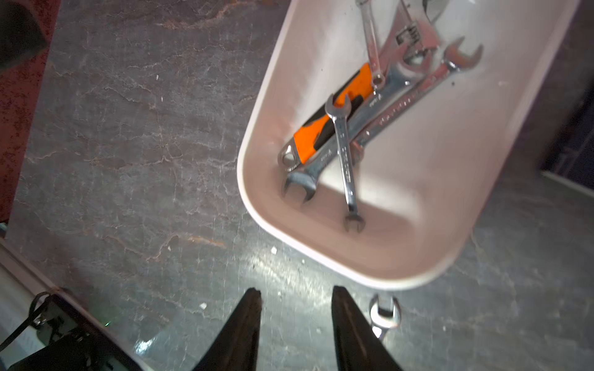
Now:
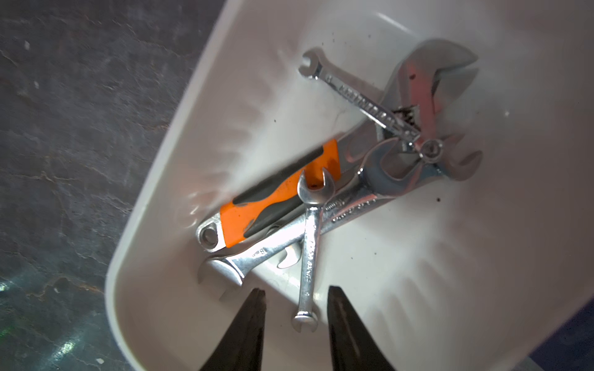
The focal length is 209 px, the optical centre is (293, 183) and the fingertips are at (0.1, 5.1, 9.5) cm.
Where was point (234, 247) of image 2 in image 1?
[307, 160]
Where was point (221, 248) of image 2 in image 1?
[297, 165]
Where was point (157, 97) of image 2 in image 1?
[240, 81]
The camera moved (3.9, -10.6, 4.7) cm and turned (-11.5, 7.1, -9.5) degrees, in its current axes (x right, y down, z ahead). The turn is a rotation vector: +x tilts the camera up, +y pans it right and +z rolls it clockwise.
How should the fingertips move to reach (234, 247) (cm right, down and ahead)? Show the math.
Same point in image 1: (307, 160)
Lens distortion: small
With the camera's turn undone = (307, 160) rotated by (11.5, -7.1, 9.5) degrees = (288, 117)
Disparity in y = 117 - 247 = -130 px
Pixels from centre = 117 - 183 = -66 px
Depth = (focal length * move down - pixels from centre * move ahead) / disparity = (209 * (-10.6) - (-66) * 4.7) / (-130) = (-2215.4 - (-310.2)) / (-130) = -1905.2 / (-130) = 14.7 cm
Right of the camera ≈ -4.1 cm
Down from the camera ≈ 4.2 cm
Offset = (right, down, depth) - fingertips = (-4.1, 4.2, 14.7) - (0.1, 5.1, 9.5) = (-4.2, -0.9, 5.2) cm
Between the fingers? no
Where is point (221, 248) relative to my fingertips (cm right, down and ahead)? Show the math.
Same point in image 1: (297, 165)
Lens distortion: small
With the camera's turn undone = (297, 165) rotated by (11.5, -7.1, 9.5) degrees = (277, 120)
Disparity in y = 120 - 248 = -128 px
Pixels from centre = 120 - 183 = -63 px
Depth = (focal length * move down - pixels from centre * move ahead) / disparity = (209 * (-10.6) - (-63) * 4.7) / (-128) = (-2215.4 - (-296.1)) / (-128) = -1919.3 / (-128) = 15.0 cm
Right of the camera ≈ -5.2 cm
Down from the camera ≈ 4.4 cm
Offset = (right, down, depth) - fingertips = (-5.2, 4.4, 15.0) - (0.1, 5.1, 9.5) = (-5.3, -0.7, 5.5) cm
Between the fingers? no
